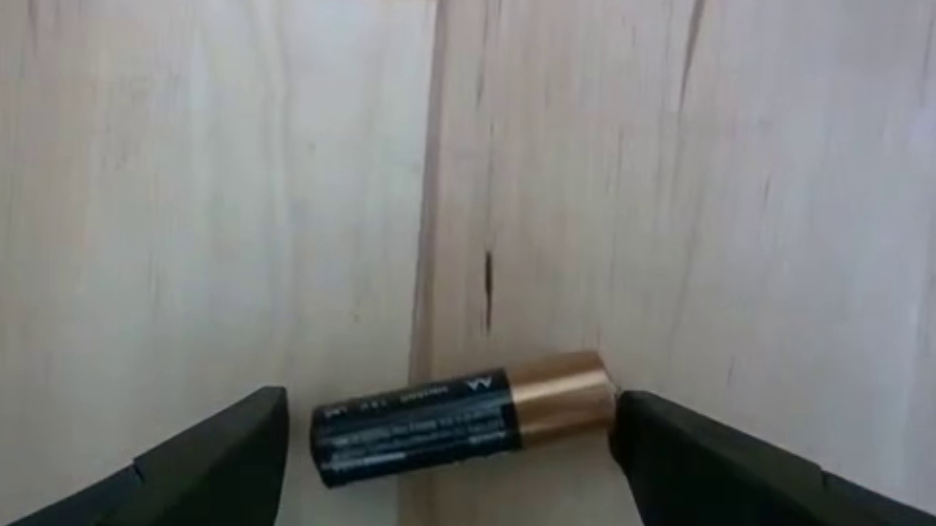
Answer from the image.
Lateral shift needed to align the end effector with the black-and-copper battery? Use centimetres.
0.6 centimeters right
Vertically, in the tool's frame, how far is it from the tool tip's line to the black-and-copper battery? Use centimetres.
0.7 centimeters up
